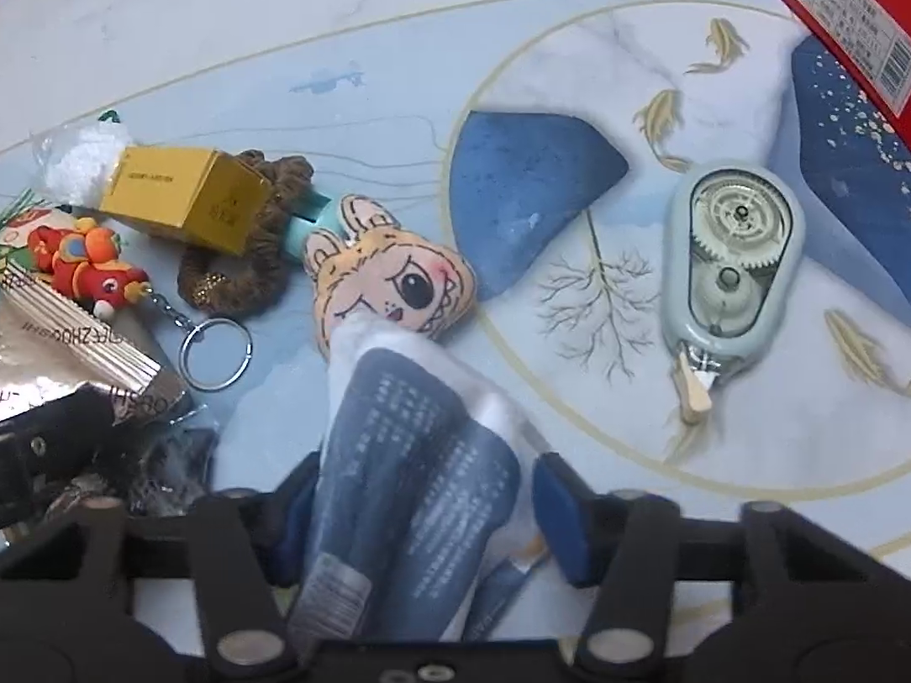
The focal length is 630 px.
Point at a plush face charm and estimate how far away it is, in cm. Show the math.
Position in the image: (392, 276)
Edges: (310, 277), (461, 255)
Apparent size = √((461 − 310)² + (277 − 255)²) = 153 px
Real size ≈ 5.0 cm
Depth = focal length × real size ÷ apparent size = 630 × 5.0 ÷ 153 = 20.6 cm
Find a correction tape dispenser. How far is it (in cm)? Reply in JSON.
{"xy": [733, 251], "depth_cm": 19.3}
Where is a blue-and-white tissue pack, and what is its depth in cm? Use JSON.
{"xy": [417, 470], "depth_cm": 12.3}
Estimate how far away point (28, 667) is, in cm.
4.5
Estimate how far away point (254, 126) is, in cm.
28.1
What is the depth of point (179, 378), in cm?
21.3
